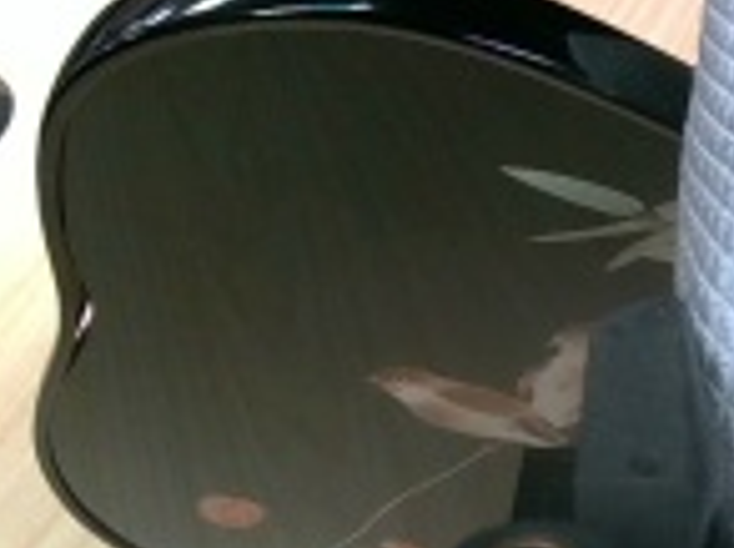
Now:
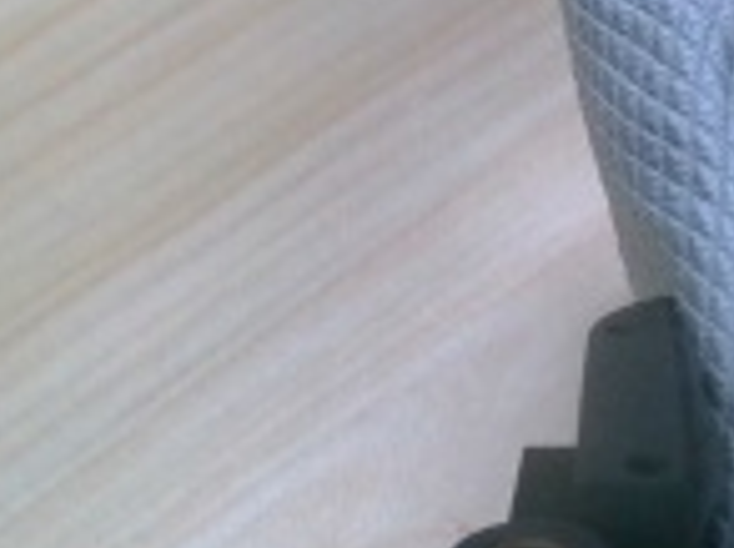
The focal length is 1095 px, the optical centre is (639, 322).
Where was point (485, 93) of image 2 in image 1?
out of view
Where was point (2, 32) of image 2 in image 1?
out of view
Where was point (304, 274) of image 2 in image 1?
out of view
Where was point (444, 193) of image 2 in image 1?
out of view
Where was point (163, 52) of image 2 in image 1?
out of view
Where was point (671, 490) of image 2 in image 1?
on the gripper
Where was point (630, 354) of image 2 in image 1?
on the gripper
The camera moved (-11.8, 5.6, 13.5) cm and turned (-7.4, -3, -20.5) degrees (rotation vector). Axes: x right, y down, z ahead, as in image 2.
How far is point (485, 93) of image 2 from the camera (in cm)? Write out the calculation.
Match in image 1: out of view, so can't triangulate
Depth ≈ 22.0 cm
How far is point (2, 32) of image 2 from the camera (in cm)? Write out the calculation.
Match in image 1: out of view, so can't triangulate
Depth ≈ 21.8 cm
